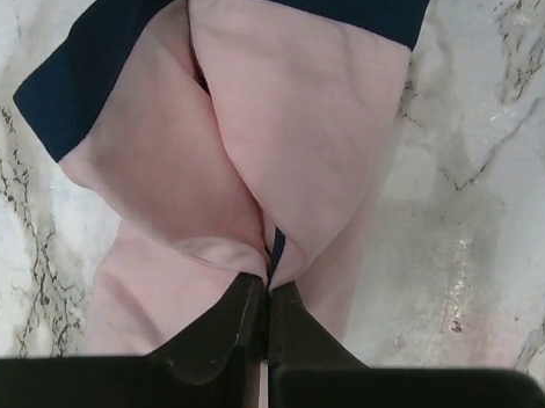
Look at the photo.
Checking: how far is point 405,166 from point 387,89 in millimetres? 45 millimeters
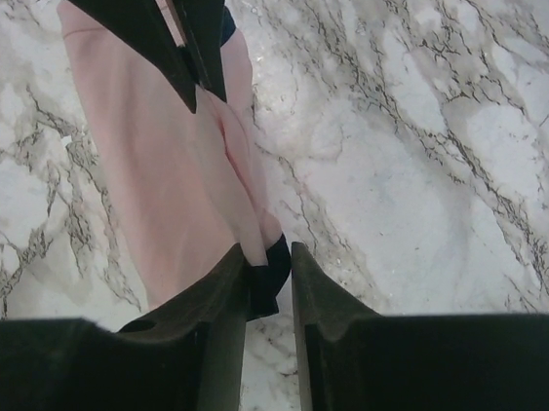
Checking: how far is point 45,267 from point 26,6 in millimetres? 169 millimeters
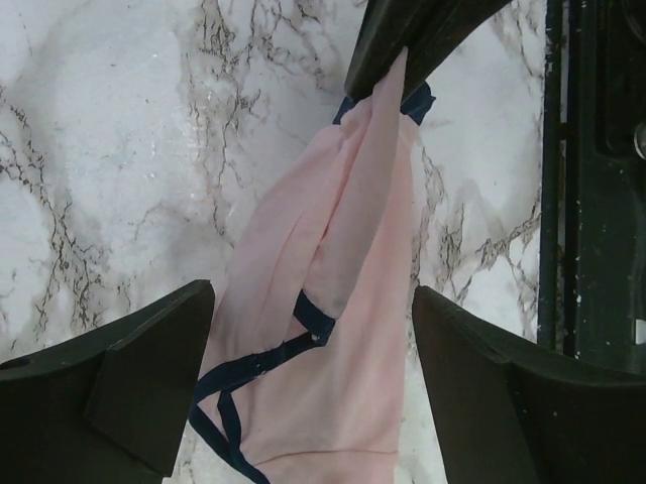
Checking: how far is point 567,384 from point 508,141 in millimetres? 222 millimeters
